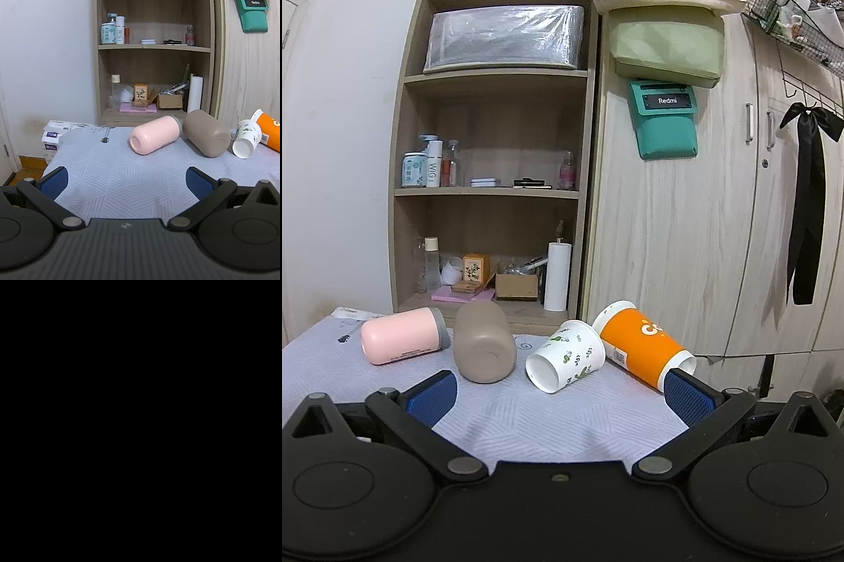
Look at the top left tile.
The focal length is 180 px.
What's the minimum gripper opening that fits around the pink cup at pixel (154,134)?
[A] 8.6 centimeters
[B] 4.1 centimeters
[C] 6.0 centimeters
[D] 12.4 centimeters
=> C
